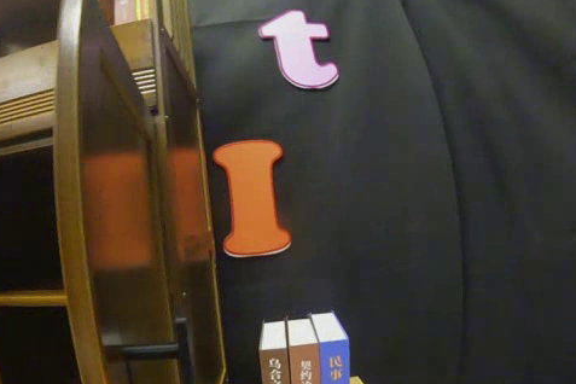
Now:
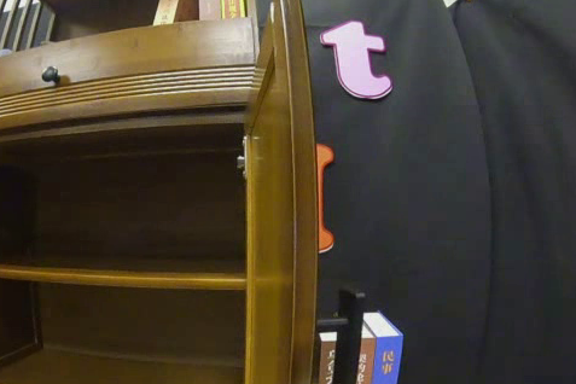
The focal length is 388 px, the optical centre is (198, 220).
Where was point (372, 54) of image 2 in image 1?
[315, 43]
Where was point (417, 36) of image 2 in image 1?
[362, 20]
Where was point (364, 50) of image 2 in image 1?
[306, 39]
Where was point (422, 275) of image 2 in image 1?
[388, 268]
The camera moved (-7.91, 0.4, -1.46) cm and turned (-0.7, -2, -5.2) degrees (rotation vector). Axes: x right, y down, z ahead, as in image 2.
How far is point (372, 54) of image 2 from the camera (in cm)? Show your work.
In image 1: (315, 43)
Lens distortion: too large to triangulate
Depth by eye ≈ 82.3 cm
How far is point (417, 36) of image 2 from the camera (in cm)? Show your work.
In image 1: (362, 20)
Lens distortion: too large to triangulate
Depth by eye ≈ 79.7 cm
